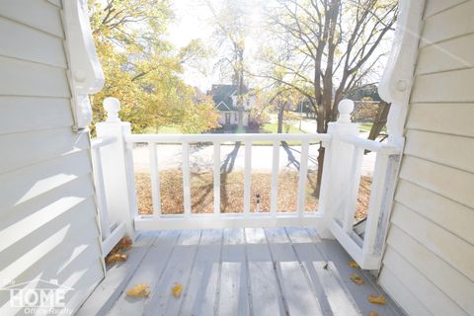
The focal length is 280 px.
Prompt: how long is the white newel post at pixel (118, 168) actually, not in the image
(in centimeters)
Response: 101.8 cm

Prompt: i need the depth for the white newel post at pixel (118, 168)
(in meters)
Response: 2.048 m

